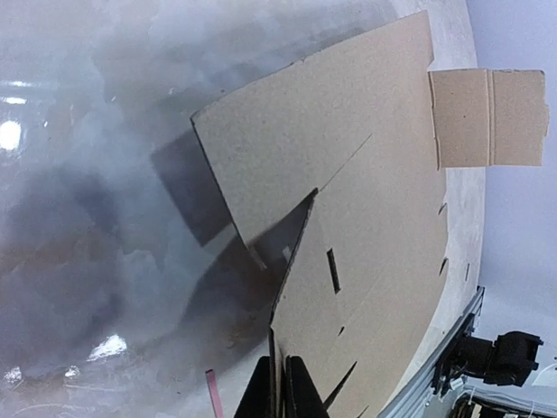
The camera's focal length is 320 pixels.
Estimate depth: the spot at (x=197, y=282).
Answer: Approximately 0.131m.
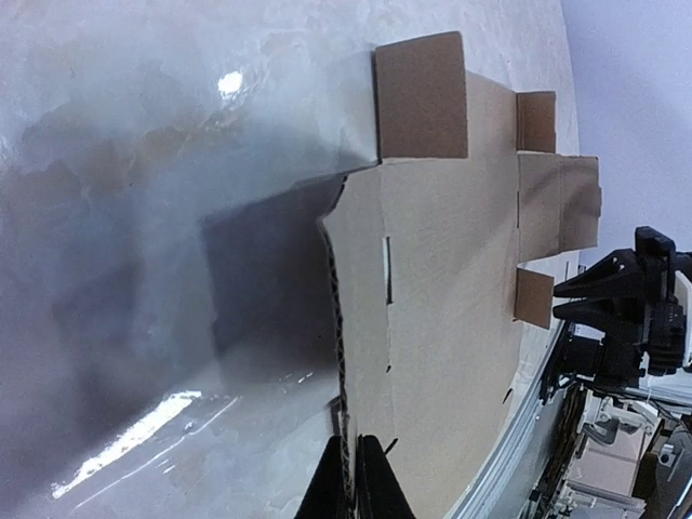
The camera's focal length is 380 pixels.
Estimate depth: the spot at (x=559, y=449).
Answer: Approximately 0.781m.
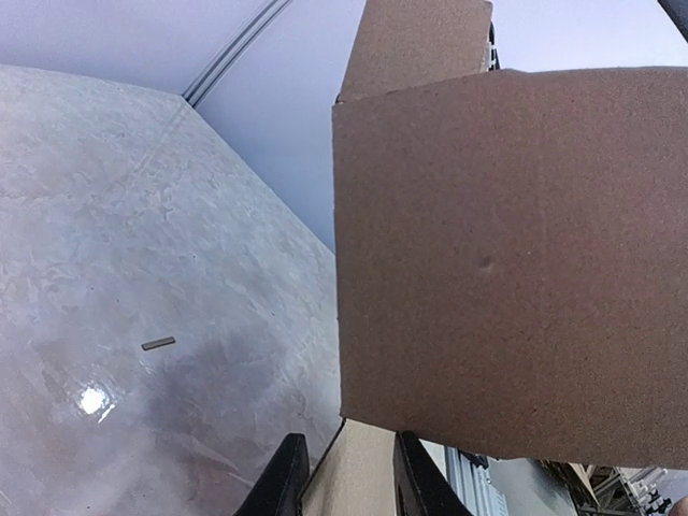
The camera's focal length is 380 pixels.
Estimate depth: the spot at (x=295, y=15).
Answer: Approximately 0.647m.
